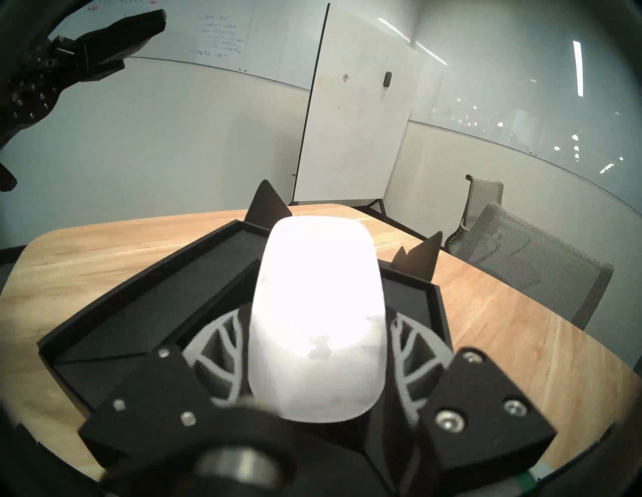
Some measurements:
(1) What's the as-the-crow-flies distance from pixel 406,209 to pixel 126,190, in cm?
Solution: 257.7 cm
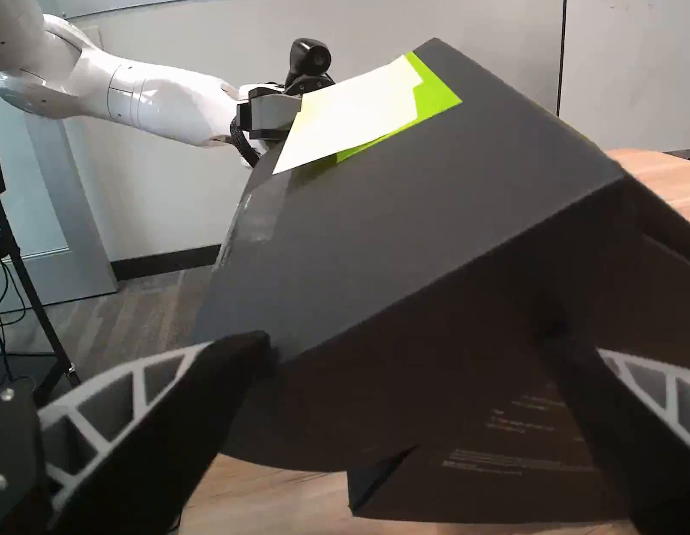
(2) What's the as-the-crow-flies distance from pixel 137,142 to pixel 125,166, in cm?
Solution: 12.9 cm
